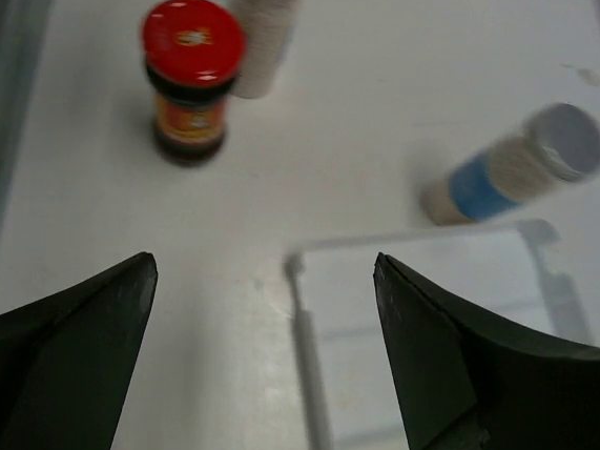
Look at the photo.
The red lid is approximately 6.2cm in width.
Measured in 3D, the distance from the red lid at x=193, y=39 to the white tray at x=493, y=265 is 34.0cm.
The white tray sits 40.2cm from the camera.
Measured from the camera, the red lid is 25.3cm away.
